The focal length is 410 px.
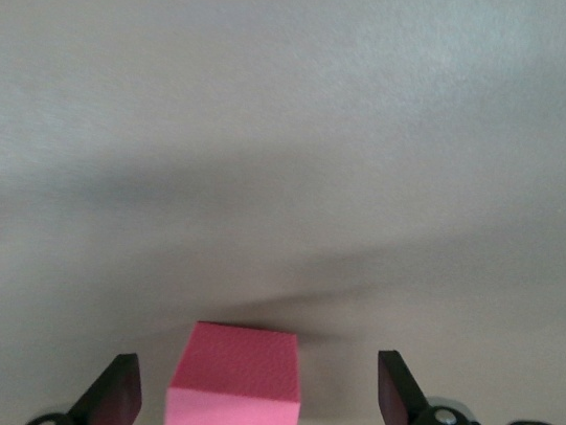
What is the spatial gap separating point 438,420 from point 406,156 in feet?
0.453

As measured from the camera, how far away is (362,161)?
0.211 meters

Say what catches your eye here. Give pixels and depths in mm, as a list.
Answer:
- red block [234,388]: 188 mm

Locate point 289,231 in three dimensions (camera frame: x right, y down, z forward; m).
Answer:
(0.003, 0.010, 0.220)

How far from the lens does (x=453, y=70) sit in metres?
0.201

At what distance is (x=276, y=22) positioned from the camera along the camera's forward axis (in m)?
0.196

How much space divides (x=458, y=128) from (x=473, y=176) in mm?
27

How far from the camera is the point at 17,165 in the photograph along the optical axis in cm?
21.3

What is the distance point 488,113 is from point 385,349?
5.58 inches

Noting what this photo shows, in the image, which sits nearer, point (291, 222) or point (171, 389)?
point (171, 389)

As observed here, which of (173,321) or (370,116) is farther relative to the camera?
(173,321)

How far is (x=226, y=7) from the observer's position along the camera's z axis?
0.195 meters

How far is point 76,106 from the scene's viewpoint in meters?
0.206

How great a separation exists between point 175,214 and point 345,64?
0.118 m

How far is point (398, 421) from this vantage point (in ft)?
0.403

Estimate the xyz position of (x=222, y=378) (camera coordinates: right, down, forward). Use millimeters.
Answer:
(-29, 79, 193)

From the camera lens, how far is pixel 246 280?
0.227 metres

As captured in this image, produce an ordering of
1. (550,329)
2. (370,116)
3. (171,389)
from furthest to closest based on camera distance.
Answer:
(550,329) > (370,116) > (171,389)
